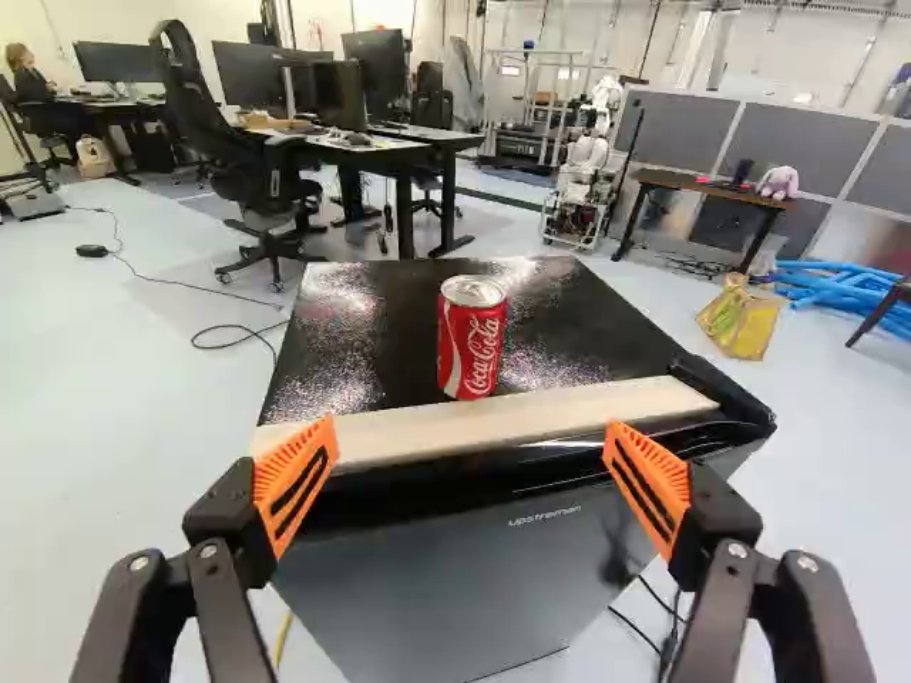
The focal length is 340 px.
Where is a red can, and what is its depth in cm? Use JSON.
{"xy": [471, 340], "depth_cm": 28.0}
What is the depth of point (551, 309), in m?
0.482
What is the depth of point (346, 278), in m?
0.512
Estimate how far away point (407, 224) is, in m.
2.154
